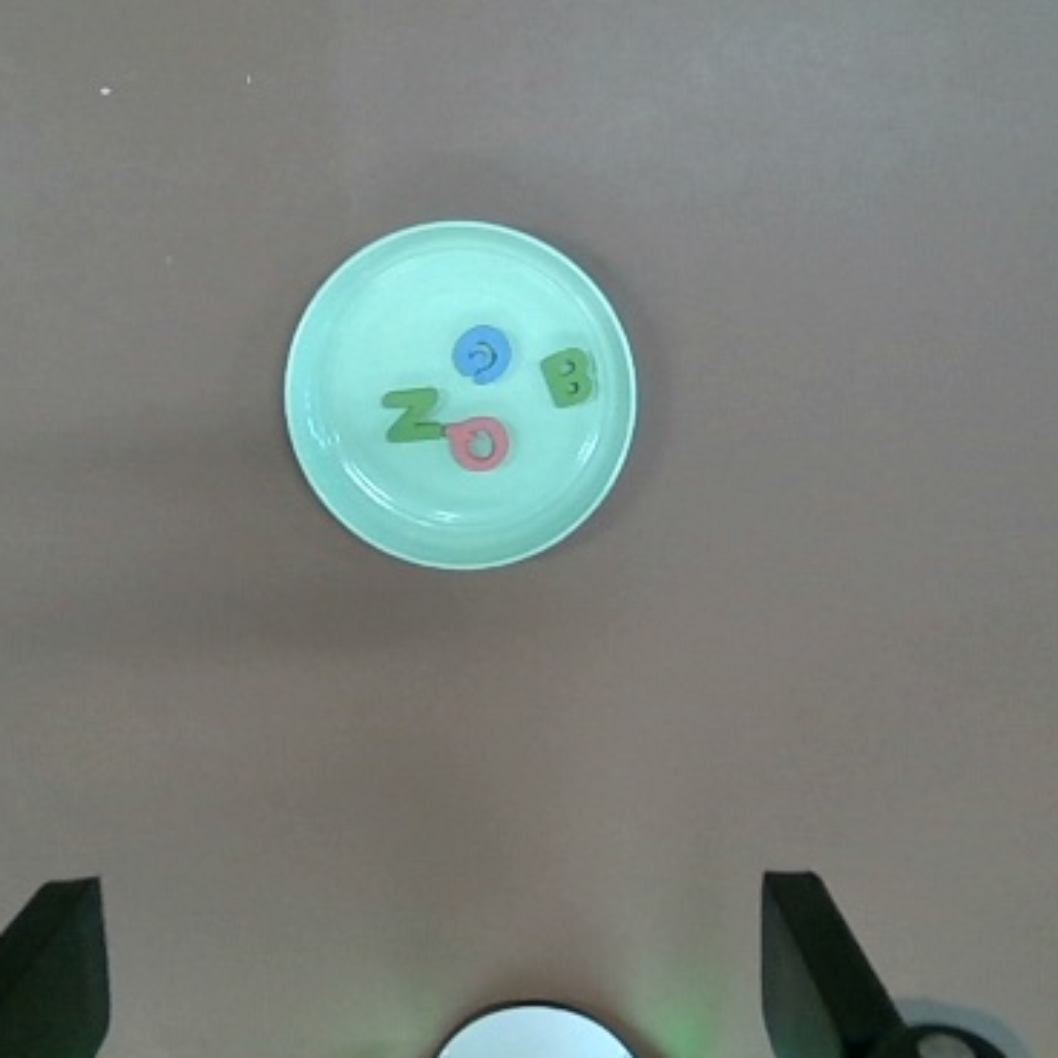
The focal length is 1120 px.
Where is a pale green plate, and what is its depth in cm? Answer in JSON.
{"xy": [458, 386], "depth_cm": 64.6}
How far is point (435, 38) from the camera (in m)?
0.608
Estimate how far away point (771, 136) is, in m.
0.613
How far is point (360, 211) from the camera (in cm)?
63.0
